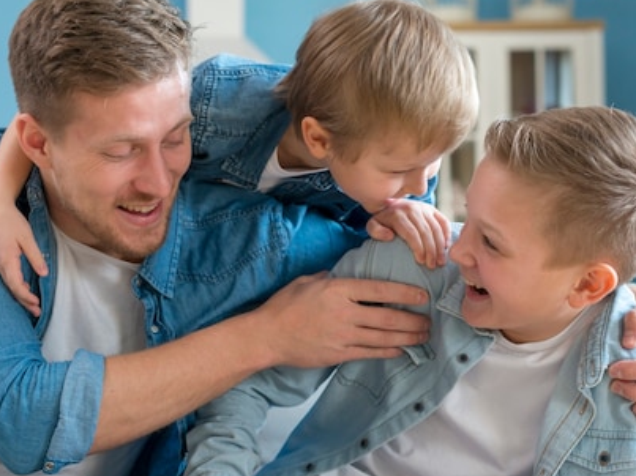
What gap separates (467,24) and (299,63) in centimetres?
340

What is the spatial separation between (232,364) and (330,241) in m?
0.29

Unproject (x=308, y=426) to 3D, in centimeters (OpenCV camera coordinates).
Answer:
(-1, 25, 154)

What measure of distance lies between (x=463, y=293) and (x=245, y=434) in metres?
0.32

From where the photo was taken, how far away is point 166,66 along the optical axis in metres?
1.43

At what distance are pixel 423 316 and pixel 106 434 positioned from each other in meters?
0.42

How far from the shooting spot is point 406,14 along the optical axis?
1.52m

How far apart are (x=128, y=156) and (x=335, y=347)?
0.35 meters

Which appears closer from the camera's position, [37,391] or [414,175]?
[37,391]

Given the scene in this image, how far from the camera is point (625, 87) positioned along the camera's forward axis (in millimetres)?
5288

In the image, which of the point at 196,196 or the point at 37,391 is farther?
the point at 196,196

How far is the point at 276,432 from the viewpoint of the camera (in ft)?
5.88

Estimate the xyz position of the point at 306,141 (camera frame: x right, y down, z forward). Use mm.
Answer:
(-15, -129, 1550)

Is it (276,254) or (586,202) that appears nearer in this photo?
(586,202)

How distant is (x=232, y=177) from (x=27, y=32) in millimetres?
339

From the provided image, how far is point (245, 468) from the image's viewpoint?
1361mm

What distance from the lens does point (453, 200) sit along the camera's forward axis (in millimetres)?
4825

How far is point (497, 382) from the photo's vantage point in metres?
1.41

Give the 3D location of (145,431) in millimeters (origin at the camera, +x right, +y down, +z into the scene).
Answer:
(-205, 231, 1371)

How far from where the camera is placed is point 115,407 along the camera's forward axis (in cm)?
134

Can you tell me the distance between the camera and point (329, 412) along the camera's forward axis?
1.51 meters
